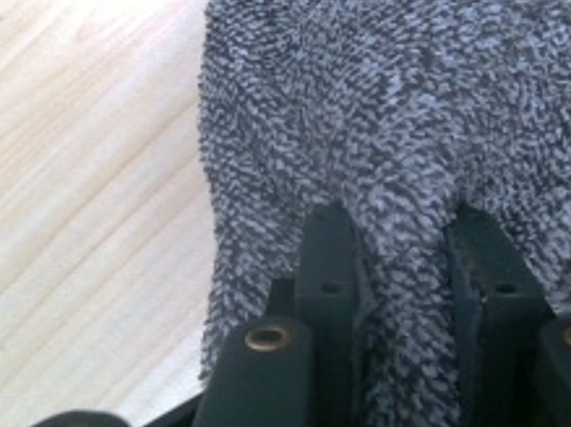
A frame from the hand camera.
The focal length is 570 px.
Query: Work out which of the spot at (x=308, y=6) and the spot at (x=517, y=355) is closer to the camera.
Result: the spot at (x=517, y=355)
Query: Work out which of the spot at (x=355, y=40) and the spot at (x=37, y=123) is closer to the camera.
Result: the spot at (x=355, y=40)
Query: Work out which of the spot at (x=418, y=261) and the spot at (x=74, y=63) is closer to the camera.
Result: the spot at (x=418, y=261)
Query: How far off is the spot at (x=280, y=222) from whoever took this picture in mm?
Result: 125 mm
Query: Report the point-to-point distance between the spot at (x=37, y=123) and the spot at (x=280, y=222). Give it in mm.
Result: 110 mm
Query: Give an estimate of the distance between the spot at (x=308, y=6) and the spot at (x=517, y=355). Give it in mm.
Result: 101 mm
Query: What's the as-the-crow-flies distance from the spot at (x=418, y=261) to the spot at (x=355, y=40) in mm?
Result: 58 mm
